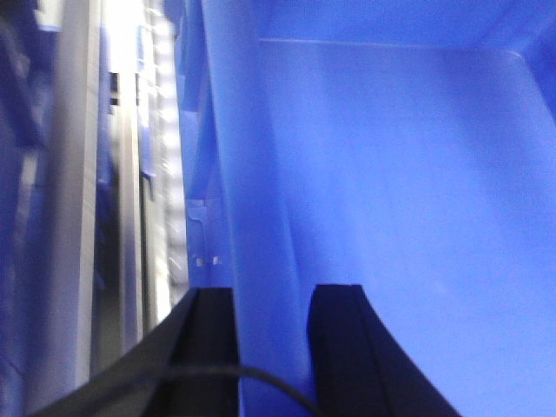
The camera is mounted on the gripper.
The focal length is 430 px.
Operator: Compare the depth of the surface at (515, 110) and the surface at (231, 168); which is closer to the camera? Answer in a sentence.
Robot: The surface at (231, 168) is in front.
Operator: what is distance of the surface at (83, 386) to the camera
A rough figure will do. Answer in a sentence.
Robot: I'd say 7 centimeters.
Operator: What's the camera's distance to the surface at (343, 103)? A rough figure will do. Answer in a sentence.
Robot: I'd estimate 31 centimeters.
